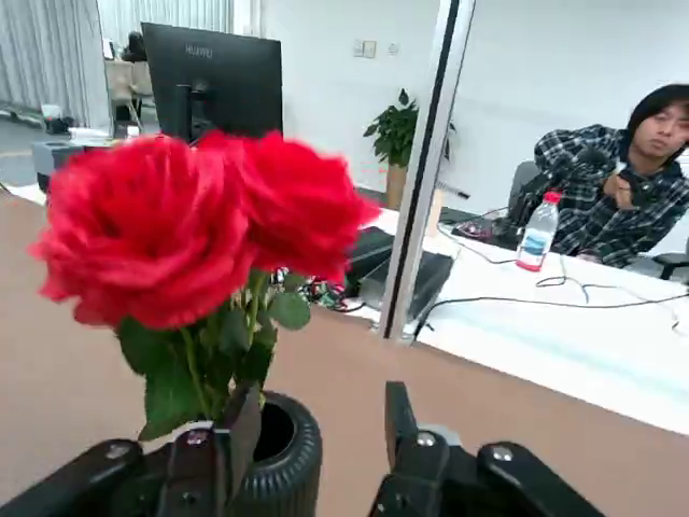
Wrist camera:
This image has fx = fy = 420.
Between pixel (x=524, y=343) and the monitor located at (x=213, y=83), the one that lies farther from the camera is the monitor located at (x=213, y=83).
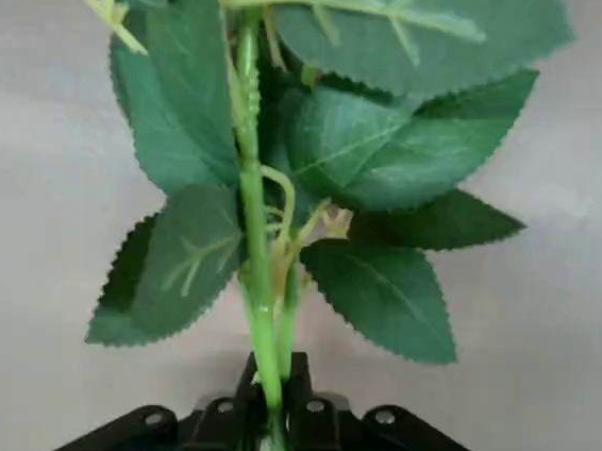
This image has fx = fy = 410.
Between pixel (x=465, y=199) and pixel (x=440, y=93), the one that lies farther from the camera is pixel (x=465, y=199).
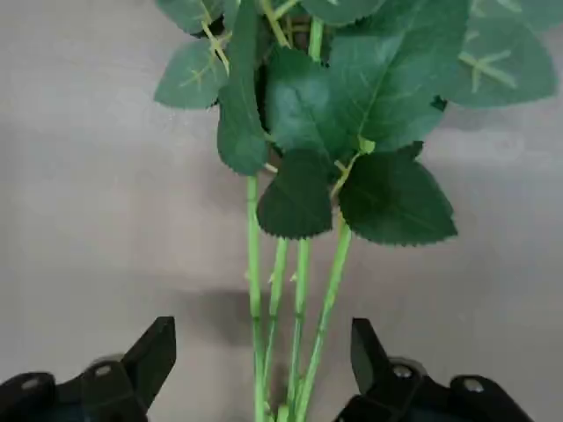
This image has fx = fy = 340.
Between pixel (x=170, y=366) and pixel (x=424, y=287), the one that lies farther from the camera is pixel (x=424, y=287).
